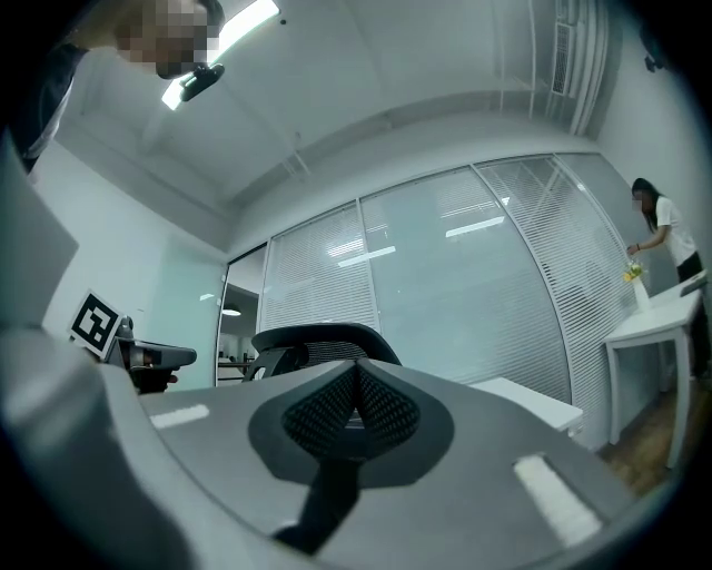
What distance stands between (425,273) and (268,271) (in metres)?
1.501

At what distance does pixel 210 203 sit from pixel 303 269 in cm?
219.4

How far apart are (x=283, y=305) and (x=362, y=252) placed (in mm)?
829

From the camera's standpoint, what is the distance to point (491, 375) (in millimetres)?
697

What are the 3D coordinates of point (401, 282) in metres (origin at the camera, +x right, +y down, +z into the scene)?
(0.291, 0.011, 1.070)

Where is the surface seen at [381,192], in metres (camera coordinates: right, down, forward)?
(0.224, -0.800, 1.408)

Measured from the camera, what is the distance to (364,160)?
166.9 centimetres

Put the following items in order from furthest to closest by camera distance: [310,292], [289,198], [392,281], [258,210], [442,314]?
[258,210]
[289,198]
[310,292]
[392,281]
[442,314]

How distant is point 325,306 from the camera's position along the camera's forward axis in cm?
123.4

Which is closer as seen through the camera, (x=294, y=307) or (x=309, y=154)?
(x=294, y=307)

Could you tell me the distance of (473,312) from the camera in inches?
33.06

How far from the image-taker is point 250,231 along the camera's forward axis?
2.102 m

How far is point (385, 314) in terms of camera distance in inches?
40.89

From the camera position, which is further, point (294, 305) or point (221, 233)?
point (221, 233)

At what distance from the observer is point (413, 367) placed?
0.874 meters

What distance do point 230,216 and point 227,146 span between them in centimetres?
116.0

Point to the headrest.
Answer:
[317,340]

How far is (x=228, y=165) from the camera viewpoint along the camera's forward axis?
1.747 meters
